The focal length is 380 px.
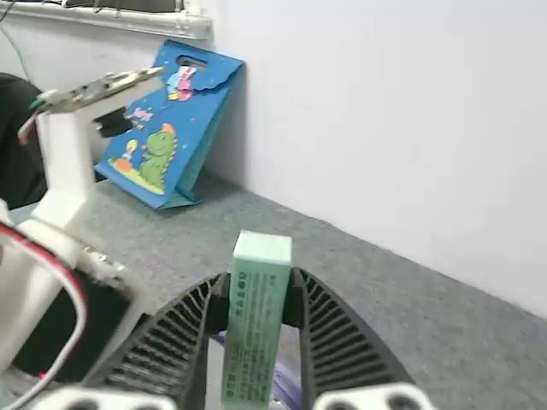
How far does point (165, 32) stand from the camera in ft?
2.41

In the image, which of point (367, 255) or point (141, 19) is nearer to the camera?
point (367, 255)

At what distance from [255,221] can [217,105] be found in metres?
0.22

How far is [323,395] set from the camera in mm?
75

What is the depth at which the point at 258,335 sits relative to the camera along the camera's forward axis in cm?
12.5

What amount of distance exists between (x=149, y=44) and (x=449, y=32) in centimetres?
60.0

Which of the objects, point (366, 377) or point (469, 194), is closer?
point (366, 377)

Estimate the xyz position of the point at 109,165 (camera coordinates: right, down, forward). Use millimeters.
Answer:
(-339, -80, 765)

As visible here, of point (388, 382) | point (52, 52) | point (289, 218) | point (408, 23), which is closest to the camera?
point (388, 382)

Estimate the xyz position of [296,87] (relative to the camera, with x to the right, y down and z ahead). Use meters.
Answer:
(0.024, -0.190, 0.620)

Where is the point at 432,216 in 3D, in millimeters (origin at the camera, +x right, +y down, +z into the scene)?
(216, 16, 553)

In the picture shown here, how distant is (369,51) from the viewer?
51.9 centimetres

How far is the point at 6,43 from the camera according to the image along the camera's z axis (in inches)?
49.41

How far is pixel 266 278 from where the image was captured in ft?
0.38

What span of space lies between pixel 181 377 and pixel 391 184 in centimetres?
53.5

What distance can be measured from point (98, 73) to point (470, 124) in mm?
869

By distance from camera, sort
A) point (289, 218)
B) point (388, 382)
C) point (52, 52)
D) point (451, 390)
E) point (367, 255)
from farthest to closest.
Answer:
point (52, 52) → point (289, 218) → point (367, 255) → point (451, 390) → point (388, 382)

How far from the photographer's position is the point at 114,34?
86.1 centimetres

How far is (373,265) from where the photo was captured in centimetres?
58.1

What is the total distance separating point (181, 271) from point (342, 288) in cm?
22.8

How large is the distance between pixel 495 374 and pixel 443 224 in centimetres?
20.3

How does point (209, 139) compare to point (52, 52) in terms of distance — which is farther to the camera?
point (52, 52)

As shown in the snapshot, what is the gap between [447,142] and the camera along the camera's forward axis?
50.2 cm
